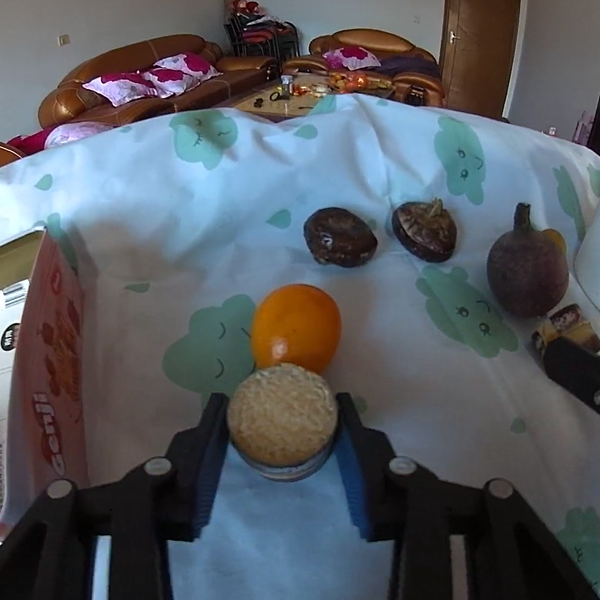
**Quick one: the box @ 55,361 or the sugarcane stub @ 283,427, which is farther out from the camera? Answer in a sentence.**
The box, it's more distant.

**Give your best guess for how wide the sugarcane stub @ 283,427 is. Report lengths in millimeters. No need to be exact. Tell me briefly.**
Probably around 33 millimeters.

**Need depth of the orange @ 297,334 from the camera. Report lengths in millimeters. No need to be exact. Answer in a sentence.**
The orange @ 297,334 sits about 120 millimeters away.

